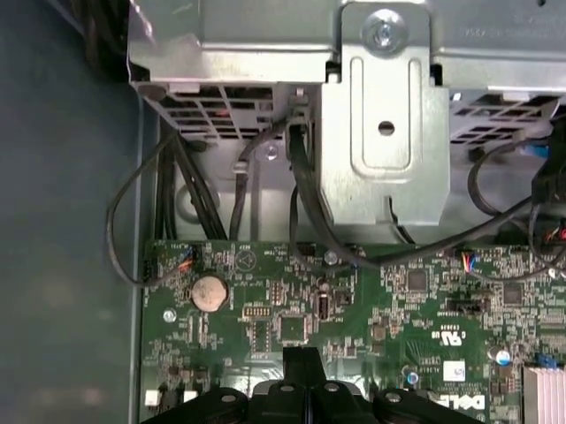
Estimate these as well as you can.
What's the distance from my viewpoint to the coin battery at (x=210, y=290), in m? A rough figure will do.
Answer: 0.20 metres, roughly.
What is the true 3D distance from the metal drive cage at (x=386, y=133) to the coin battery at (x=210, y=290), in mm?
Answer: It comes to 129 millimetres.
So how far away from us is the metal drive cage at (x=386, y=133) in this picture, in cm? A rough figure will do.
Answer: The camera is 13 centimetres from the metal drive cage at (x=386, y=133).
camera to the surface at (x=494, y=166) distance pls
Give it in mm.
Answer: Approximately 227 millimetres.
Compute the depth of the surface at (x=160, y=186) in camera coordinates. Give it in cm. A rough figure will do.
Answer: Maybe 22 centimetres.
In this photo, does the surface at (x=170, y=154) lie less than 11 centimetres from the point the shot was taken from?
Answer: no
